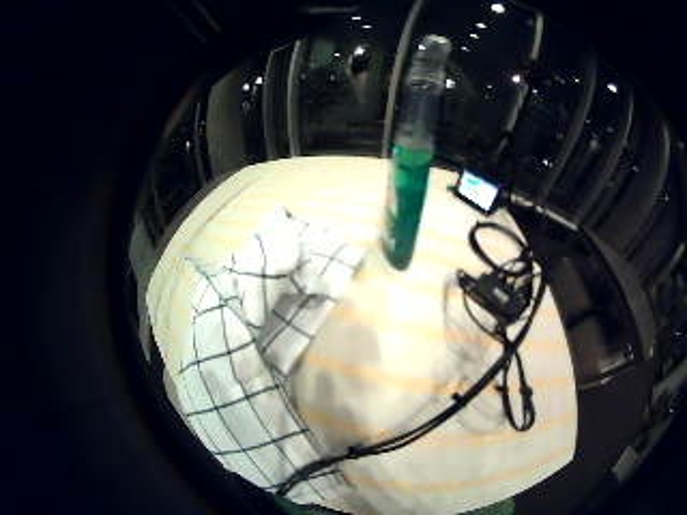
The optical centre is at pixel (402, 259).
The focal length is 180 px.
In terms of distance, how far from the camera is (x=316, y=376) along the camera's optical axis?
0.15 m

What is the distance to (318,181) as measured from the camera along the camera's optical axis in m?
0.42

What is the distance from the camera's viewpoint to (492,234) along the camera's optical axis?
0.36 m

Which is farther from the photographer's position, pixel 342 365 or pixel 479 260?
pixel 479 260

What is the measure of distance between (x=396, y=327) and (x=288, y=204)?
35.0 cm

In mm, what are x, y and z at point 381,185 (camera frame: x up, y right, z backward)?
(196, -57, -437)

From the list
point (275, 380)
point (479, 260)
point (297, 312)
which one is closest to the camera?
point (275, 380)

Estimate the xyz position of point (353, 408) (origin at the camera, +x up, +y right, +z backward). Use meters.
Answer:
(-0.158, -0.053, -0.137)

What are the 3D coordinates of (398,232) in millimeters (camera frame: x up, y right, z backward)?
(32, -5, -210)

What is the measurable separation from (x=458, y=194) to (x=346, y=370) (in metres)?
0.46

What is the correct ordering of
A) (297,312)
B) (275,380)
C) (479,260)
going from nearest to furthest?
(275,380), (297,312), (479,260)

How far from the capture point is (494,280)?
0.25 meters

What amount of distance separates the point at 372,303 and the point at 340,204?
0.24 metres

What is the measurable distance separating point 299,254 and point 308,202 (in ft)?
0.54

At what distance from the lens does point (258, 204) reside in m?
0.32

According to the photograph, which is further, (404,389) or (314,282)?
(314,282)

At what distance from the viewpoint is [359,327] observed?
20.0cm

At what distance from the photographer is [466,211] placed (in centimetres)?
40.7

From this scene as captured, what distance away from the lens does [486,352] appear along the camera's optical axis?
7.66 inches

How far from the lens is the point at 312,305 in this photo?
20.2 cm

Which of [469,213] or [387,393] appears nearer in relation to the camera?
[387,393]

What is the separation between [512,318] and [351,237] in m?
0.29

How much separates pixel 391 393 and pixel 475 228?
13.11 inches
